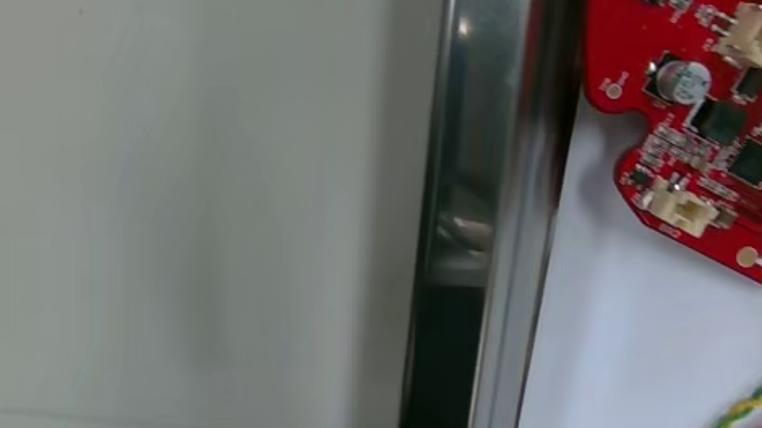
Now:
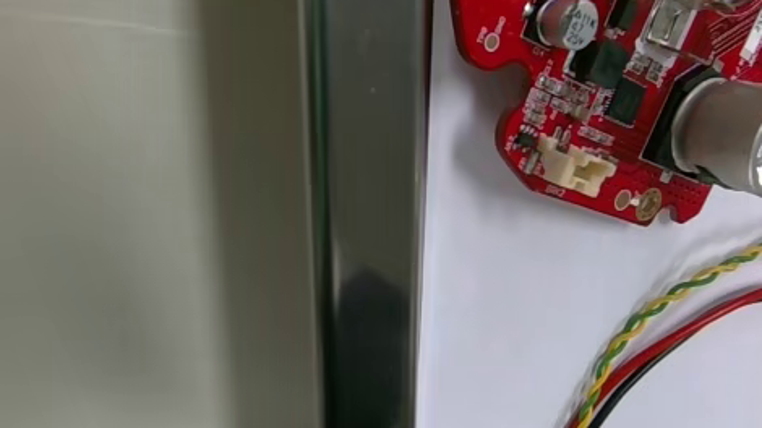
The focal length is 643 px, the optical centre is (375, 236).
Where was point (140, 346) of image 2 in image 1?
out of view
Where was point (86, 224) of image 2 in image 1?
out of view
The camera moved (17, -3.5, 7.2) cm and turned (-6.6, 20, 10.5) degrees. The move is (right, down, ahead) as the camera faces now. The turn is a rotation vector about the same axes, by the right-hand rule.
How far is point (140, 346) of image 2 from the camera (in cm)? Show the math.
In image 1: out of view, so can't triangulate
Estimated depth ≈ 9.8 cm
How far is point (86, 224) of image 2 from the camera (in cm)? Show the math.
In image 1: out of view, so can't triangulate
Estimated depth ≈ 8.9 cm
